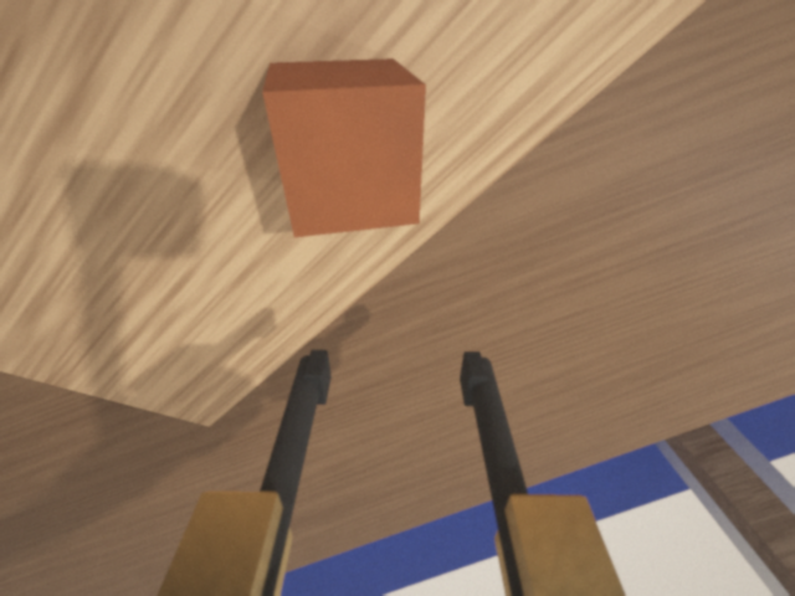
[INFO] forward distance from the fingertips along the gripper's axis to the block: 29 millimeters
[INFO] left or right from the jaws to the block: left
[INFO] fingertip approach offset of point [55, 128]: 54 millimeters
[INFO] point [268, 301] side relative to gripper (left/right): left
